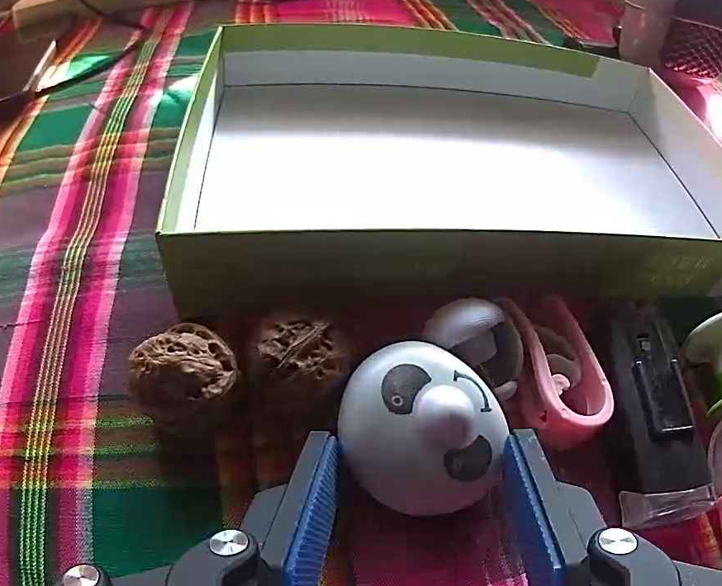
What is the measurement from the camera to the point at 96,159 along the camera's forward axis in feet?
0.660

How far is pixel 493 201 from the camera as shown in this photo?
20.0 centimetres

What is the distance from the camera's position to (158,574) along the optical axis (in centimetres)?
7.3

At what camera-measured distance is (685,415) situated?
11.9 centimetres

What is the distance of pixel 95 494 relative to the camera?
0.116m

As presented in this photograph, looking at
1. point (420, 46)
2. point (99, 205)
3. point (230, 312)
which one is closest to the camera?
point (230, 312)

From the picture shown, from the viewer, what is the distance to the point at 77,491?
116mm

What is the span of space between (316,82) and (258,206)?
3.96 inches

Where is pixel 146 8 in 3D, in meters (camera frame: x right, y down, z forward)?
(-0.175, -0.224, 0.332)

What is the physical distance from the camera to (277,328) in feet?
0.422

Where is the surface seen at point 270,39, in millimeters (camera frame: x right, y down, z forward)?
(-47, -125, 226)

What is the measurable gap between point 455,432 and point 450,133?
16.2 centimetres

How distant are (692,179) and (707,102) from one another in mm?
186

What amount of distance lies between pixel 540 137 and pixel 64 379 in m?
0.232

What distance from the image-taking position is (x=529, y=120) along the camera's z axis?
24.7 centimetres

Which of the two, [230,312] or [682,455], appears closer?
[682,455]

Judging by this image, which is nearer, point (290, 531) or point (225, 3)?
point (290, 531)

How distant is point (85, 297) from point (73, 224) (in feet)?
0.139

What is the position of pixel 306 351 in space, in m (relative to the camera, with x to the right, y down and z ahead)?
(-0.014, 0.014, 0.125)

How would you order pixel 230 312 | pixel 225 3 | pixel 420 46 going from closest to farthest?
pixel 230 312 < pixel 420 46 < pixel 225 3

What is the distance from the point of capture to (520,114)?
249 mm

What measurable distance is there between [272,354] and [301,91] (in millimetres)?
168

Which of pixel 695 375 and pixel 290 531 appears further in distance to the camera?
pixel 695 375
